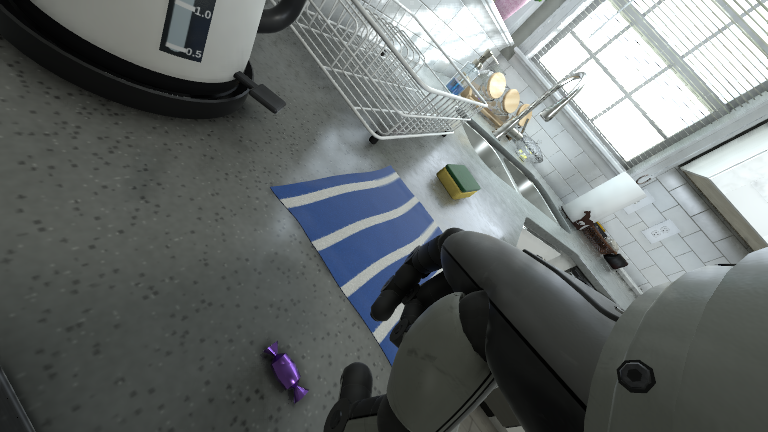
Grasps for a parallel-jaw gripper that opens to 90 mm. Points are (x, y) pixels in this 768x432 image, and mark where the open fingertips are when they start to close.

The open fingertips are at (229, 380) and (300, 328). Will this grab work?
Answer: Yes

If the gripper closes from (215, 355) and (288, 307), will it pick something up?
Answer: No

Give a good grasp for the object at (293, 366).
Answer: [[258, 392], [304, 356]]

